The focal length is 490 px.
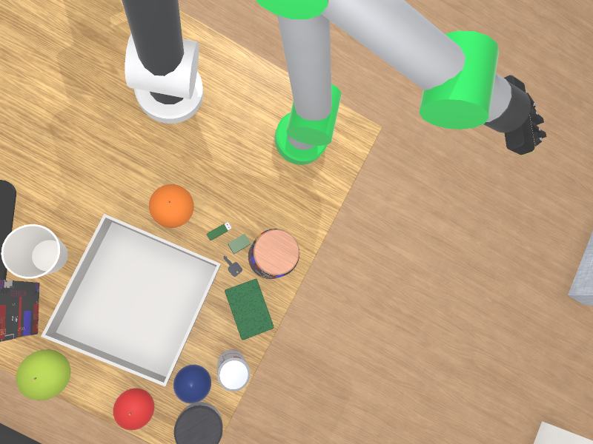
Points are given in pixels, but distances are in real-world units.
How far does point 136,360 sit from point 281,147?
483mm

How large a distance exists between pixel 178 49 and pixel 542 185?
162.5 centimetres

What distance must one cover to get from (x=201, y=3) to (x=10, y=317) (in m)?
1.414

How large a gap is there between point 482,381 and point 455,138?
2.973 ft

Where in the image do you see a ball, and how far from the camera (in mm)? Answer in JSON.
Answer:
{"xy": [192, 384], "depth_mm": 835}

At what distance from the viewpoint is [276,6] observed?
503mm

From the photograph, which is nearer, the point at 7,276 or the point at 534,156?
the point at 7,276

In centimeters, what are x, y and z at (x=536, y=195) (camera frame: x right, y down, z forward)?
(93.4, -10.3, 189.4)

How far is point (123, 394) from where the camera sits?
83.5 centimetres

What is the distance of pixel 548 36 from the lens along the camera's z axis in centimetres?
201.4

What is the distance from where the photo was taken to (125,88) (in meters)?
0.961

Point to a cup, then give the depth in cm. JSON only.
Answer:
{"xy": [33, 251], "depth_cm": 88.4}

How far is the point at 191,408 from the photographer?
86.0 cm

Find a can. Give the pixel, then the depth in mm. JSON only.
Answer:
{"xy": [233, 371], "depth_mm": 784}

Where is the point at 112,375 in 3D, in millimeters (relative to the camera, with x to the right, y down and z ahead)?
(-333, 278, 878)

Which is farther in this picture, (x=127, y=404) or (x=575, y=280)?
(x=575, y=280)

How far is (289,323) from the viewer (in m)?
1.668

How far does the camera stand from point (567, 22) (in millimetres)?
2040

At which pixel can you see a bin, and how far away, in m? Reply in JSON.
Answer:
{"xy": [132, 300], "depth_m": 0.900}

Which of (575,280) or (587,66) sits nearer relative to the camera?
(575,280)

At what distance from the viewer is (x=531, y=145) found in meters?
0.667
